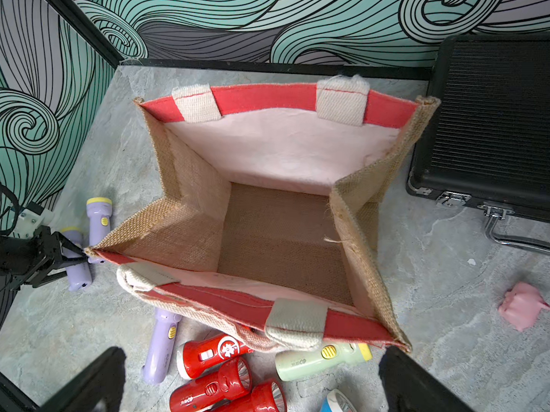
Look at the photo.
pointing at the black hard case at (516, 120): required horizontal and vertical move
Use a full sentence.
For a straight-on approach to the black hard case, shift the end effector 32.1 cm right and 4.5 cm up.
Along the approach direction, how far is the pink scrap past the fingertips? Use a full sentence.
The pink scrap lies ahead of the gripper tips, along the gripper axis, by 15.6 cm.
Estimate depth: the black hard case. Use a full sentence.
From the viewpoint of this photo, the black hard case is 30.7 cm away.
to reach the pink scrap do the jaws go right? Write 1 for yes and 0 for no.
1
